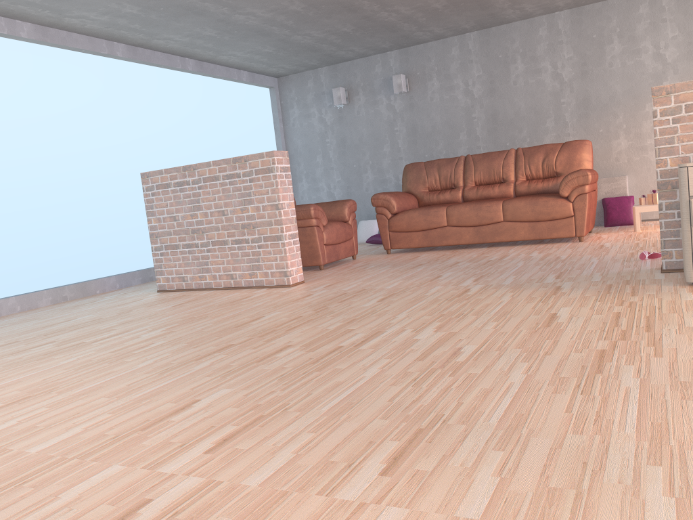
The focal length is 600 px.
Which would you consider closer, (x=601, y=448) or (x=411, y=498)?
(x=411, y=498)

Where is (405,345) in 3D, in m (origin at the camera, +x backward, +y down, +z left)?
(-2.49, 0.36, -0.24)

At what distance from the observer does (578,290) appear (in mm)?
3229

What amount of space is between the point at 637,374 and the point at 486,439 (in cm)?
64

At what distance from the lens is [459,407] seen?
5.65 ft

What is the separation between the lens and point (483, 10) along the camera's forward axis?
6466 millimetres

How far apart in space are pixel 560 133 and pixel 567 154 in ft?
3.48

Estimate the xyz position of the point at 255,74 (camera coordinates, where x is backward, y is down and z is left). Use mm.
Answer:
(-8206, -2540, 1245)

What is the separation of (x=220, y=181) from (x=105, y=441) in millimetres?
3290

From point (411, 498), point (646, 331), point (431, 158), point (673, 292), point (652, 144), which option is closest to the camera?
point (411, 498)

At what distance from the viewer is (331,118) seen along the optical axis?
8.37 metres

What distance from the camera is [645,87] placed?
6.56 m

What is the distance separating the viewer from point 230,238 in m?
4.88

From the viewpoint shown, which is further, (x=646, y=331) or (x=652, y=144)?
(x=652, y=144)

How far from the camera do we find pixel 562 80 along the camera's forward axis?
6943 mm

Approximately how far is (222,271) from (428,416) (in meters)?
3.52

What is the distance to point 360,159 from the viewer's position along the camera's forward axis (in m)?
8.25

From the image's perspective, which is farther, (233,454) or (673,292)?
(673,292)

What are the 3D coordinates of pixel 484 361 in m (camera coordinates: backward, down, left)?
(-2.14, 0.36, -0.49)

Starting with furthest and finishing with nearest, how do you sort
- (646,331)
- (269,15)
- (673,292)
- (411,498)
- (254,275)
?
(269,15) → (254,275) → (673,292) → (646,331) → (411,498)

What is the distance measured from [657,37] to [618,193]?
5.55 ft

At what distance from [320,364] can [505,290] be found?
1.56 meters

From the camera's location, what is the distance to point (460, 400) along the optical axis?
1.78 meters
